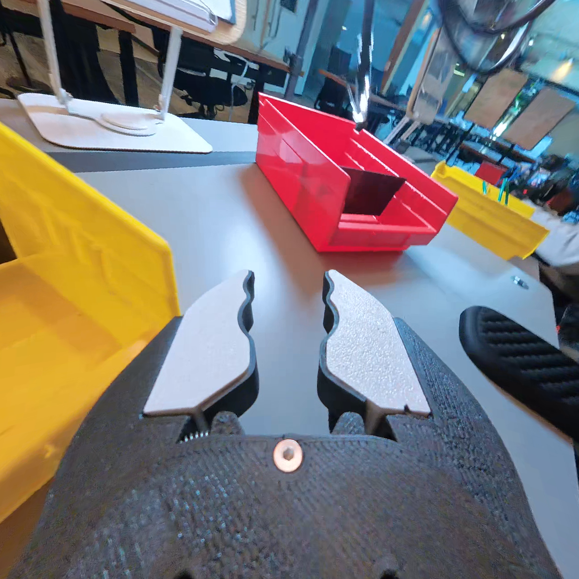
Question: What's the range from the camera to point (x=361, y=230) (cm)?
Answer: Point (x=361, y=230) sits about 29.6 cm away.

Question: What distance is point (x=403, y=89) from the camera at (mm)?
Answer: Somewhere near 4774 mm.

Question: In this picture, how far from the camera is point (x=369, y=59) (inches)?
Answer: 12.4 in or so.

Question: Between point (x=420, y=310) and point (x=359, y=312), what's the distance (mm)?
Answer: That's roughly 258 mm.

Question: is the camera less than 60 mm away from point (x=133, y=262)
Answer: No

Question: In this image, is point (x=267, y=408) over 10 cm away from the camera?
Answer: Yes

